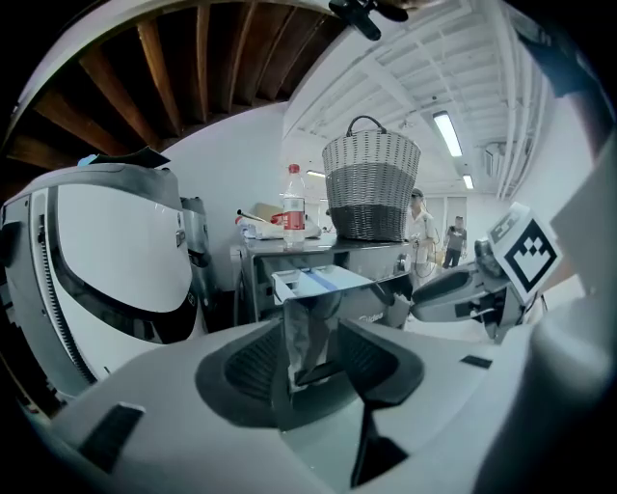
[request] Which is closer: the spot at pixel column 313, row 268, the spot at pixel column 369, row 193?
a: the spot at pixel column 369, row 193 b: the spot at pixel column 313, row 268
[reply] b: the spot at pixel column 313, row 268
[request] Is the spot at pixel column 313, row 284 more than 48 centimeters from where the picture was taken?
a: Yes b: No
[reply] b: No
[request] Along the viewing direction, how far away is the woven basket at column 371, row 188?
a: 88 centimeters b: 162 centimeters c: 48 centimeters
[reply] c: 48 centimeters
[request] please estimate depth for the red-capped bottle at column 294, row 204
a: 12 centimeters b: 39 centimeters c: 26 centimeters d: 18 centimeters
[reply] b: 39 centimeters
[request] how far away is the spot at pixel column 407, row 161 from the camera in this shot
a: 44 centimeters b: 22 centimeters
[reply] a: 44 centimeters
